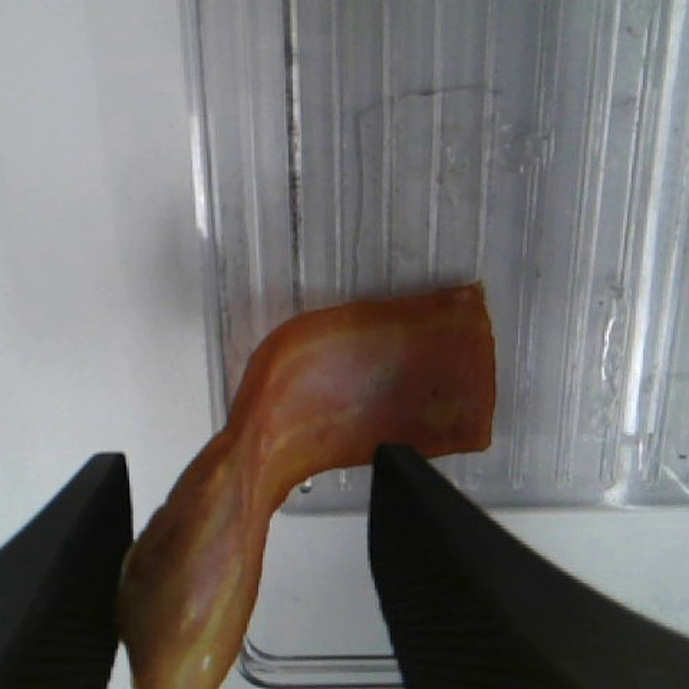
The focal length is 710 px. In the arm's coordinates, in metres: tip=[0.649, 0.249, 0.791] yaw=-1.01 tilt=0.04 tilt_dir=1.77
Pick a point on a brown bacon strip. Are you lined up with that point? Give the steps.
Brown bacon strip: at (362, 389)
Going straight down, the gripper lands at: (244, 479)
Error right in the image ≈ 0.028 m
Error up in the image ≈ -0.006 m (as if seen from straight overhead; perspective puts the point's pixel above the landing spot)
Image right, in the arm's axes = (cos(yaw), sin(yaw)) = (cos(-1.01), sin(-1.01)) = (0.532, -0.847)
Image up, in the arm's axes = (-sin(yaw), cos(yaw)) = (0.847, 0.532)
Move = error right * image right + error up * image up = 0.028 * (0.532, -0.847) + (-0.006) * (0.847, 0.532) = (0.010, -0.027) m
Target = tip + move = (0.649, 0.249) + (0.010, -0.027) = (0.659, 0.222) m
Length of the move = sqrt(0.010^2 + (-0.027)^2) = 0.029 m
Lined up (within 0.02 m)? 0.029 >= 0.02, so no
